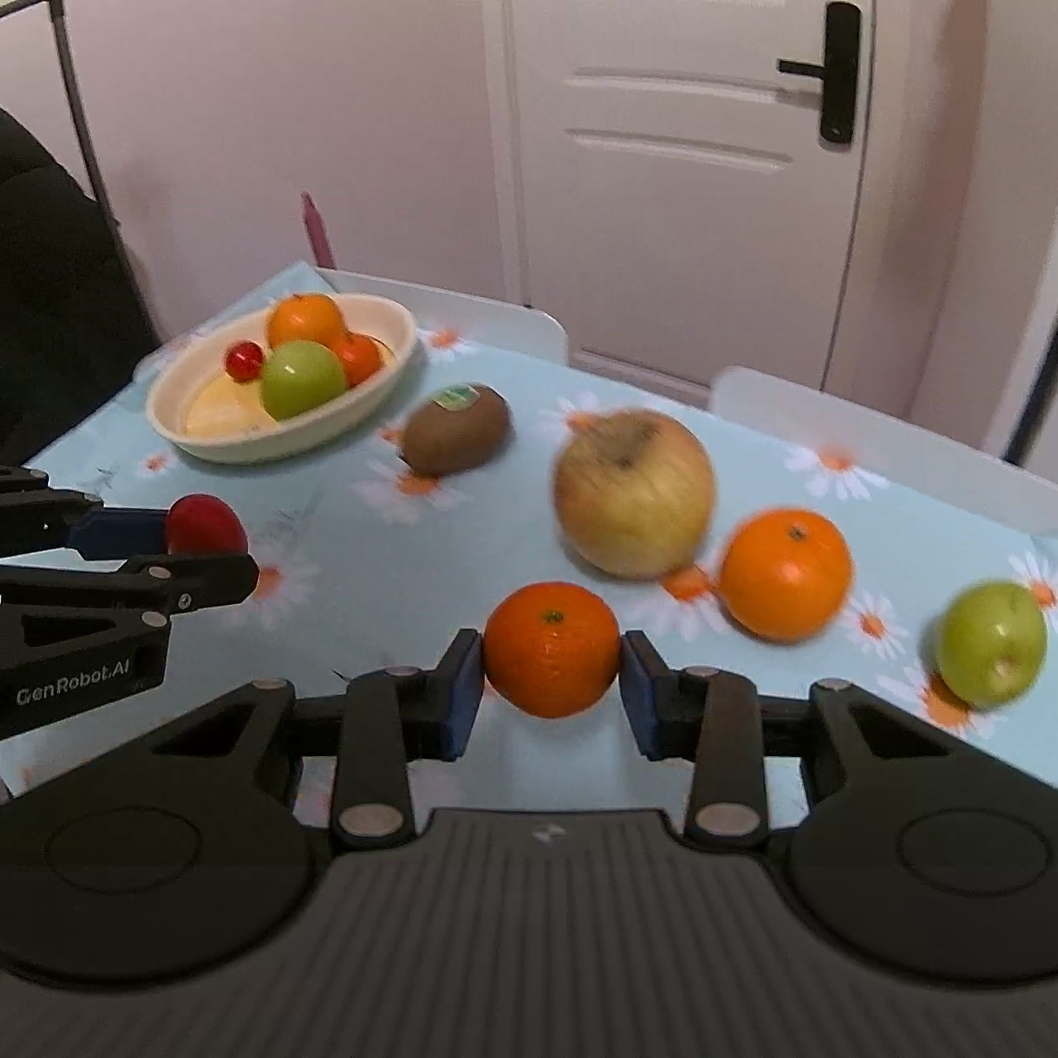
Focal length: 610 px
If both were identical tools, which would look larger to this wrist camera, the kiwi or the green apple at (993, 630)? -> the green apple
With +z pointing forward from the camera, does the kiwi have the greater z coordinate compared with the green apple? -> yes
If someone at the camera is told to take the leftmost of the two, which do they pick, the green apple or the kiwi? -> the kiwi
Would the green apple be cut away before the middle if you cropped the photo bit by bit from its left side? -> no
